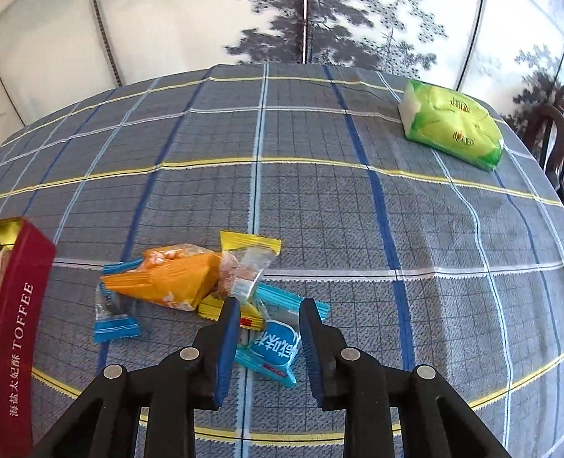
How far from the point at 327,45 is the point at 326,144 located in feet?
1.34

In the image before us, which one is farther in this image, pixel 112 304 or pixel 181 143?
pixel 181 143

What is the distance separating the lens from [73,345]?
0.432ft

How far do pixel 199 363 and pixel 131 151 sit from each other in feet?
0.90

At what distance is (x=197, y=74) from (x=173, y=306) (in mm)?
413

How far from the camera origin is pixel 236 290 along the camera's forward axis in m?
0.14

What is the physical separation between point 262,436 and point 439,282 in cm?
16.4

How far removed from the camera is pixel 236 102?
12.08 inches

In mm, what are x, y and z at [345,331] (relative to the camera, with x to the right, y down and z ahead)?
(41, 65, 150)

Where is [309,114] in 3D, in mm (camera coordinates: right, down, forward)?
(35, -138, 288)

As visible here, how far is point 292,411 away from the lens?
0.400 ft

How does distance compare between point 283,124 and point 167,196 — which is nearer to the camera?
point 167,196

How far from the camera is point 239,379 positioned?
0.434 feet

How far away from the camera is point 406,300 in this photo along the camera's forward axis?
0.16 m

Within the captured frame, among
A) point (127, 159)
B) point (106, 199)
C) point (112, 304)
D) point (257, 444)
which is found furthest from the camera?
point (127, 159)

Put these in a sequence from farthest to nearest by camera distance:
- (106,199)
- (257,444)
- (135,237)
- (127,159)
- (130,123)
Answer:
(130,123)
(127,159)
(106,199)
(135,237)
(257,444)

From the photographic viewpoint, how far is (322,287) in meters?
0.17

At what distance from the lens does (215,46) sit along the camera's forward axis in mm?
475

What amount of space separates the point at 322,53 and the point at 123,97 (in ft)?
1.45

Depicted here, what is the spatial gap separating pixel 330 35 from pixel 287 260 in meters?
0.55

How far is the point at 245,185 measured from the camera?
217mm

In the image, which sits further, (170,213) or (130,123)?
(130,123)

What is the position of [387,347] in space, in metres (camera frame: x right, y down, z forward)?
(0.070, 0.076, 0.143)
